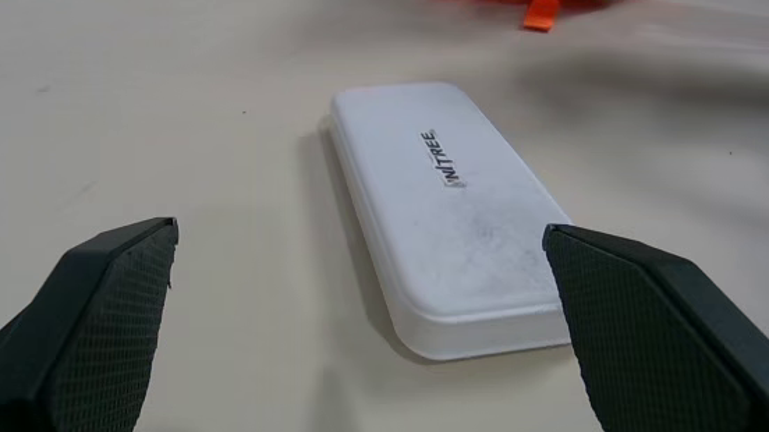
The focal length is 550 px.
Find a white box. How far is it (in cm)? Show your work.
Location: (457, 204)
Endpoints: (368, 247), (545, 188)
Span in the image = √((545 − 368)² + (247 − 188)²) = 187 px
Real span ≈ 8.2 cm
Depth = focal length × real span ÷ span in the image = 550 × 8.2 ÷ 187 = 24.1 cm
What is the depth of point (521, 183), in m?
0.241
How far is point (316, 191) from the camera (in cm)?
29.3
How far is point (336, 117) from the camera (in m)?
0.299
